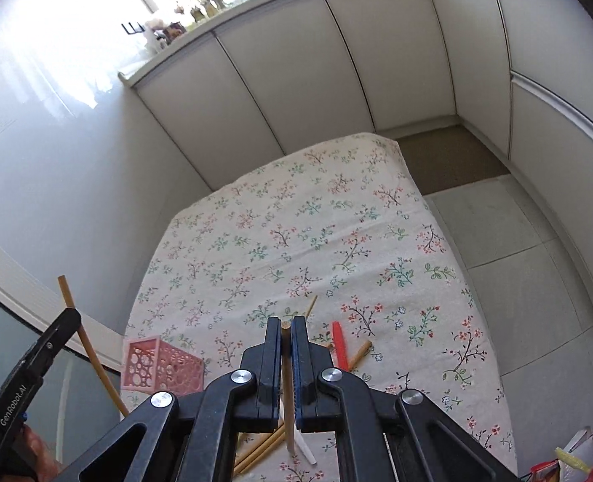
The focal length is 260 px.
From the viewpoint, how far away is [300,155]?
0.59 meters

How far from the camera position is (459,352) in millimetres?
231

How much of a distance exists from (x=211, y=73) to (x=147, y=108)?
1.055ft

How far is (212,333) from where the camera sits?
38.4 cm

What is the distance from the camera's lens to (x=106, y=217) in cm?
60.7

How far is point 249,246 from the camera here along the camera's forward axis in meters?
0.48

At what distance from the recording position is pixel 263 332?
35.3cm

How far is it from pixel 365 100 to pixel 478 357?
97.1cm

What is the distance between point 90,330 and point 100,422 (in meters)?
0.19

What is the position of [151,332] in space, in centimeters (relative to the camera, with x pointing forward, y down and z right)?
(43.7, 17.9, -29.0)

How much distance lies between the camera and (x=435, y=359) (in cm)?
24.0

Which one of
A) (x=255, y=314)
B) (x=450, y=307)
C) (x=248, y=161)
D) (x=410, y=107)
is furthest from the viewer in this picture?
(x=248, y=161)

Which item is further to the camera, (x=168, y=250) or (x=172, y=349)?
(x=168, y=250)

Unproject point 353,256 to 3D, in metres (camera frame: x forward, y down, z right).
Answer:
(0.376, 0.023, 0.085)

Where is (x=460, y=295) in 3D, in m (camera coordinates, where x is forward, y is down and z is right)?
(0.271, 0.065, 0.206)

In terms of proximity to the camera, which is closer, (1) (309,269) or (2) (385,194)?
(1) (309,269)

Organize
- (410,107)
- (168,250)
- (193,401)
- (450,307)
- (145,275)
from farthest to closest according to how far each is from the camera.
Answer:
(410,107), (168,250), (145,275), (450,307), (193,401)

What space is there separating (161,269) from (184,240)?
0.09 metres

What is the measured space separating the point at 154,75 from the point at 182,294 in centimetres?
88.4

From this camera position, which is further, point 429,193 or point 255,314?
point 429,193

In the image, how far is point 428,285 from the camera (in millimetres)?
297

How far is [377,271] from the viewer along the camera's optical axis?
0.34 meters

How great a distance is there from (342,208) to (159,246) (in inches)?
18.48
